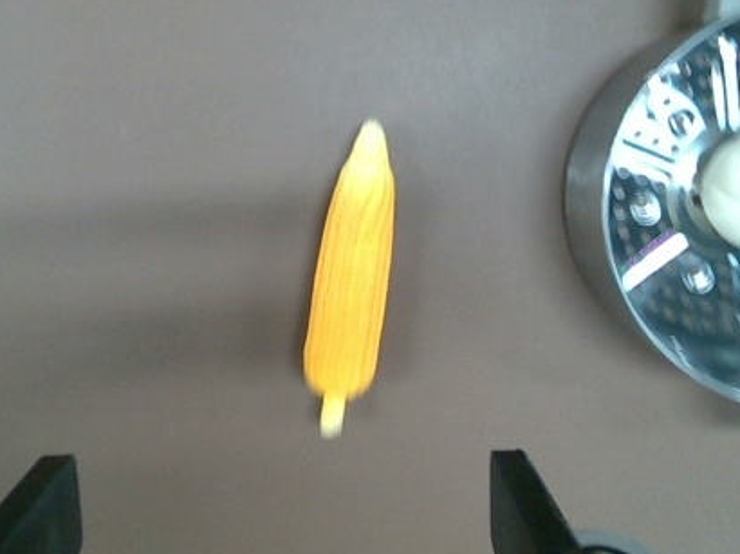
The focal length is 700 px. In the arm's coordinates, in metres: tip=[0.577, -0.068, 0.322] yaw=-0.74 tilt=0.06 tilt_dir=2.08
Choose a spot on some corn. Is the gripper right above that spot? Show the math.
Corn: pixel (351, 286)
Going straight down, the gripper lands at: (335, 258)
Gap right in the picture: about 0.010 m
Gap up in the picture: about -0.017 m
Picture right, in the arm's axes = (cos(yaw), sin(yaw)) = (cos(-0.74), sin(-0.74)) = (0.738, -0.674)
Picture up, in the arm's axes = (-sin(yaw), cos(yaw)) = (0.674, 0.738)
Move = gap right * picture right + gap up * picture up = 0.010 * (0.738, -0.674) + (-0.017) * (0.674, 0.738) = (-0.004, -0.019) m
New position = tip + move = (0.577, -0.068) + (-0.004, -0.019) = (0.573, -0.087) m
Length of the move = sqrt((-0.004)^2 + (-0.019)^2) = 0.019 m
Lined up (within 0.02 m)? 0.019 < 0.02, so yes
